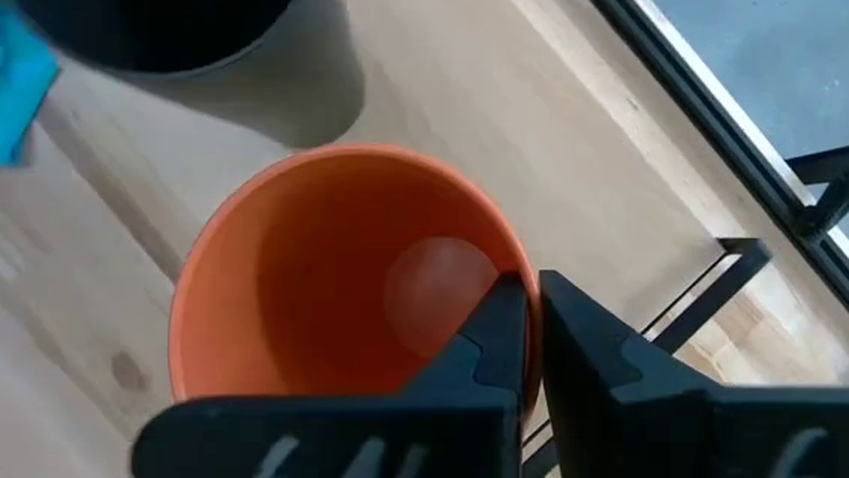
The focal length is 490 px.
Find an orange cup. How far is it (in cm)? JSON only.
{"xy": [351, 255], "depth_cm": 14.1}
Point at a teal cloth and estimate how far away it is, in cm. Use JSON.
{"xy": [27, 65], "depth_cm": 36.8}
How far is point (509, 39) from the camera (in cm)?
26.1
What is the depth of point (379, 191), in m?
0.118
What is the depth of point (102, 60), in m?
0.130
